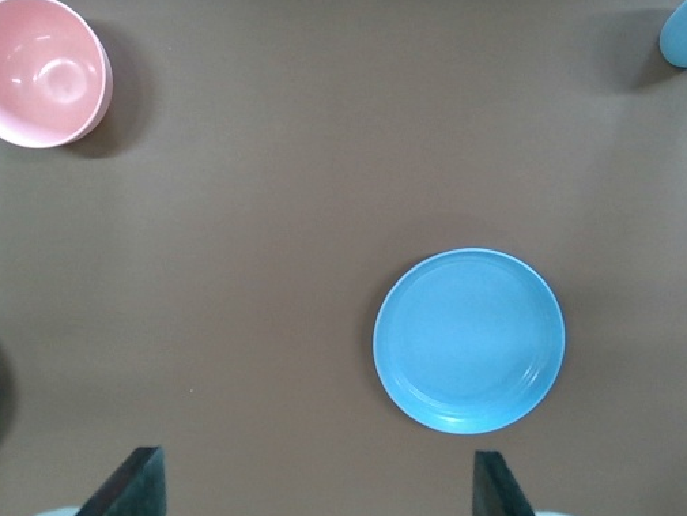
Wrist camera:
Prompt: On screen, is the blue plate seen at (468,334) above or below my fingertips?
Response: above

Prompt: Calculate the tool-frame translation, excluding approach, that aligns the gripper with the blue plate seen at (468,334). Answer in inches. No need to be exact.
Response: 5 inches right, 2 inches down

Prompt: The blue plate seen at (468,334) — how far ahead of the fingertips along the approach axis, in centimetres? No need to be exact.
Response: 40 centimetres

